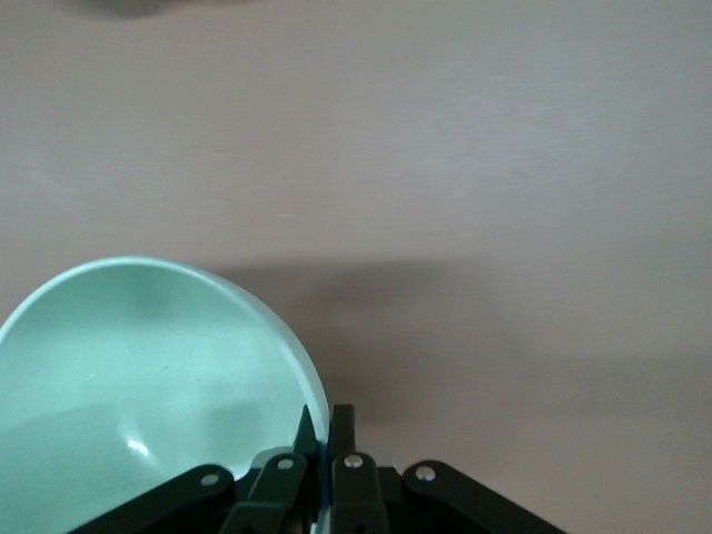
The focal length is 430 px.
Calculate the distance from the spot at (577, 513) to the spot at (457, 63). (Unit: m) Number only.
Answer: 0.272
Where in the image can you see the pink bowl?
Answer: not found
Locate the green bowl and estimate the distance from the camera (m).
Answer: (146, 378), 0.182 meters
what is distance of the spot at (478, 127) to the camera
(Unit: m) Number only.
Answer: 0.236
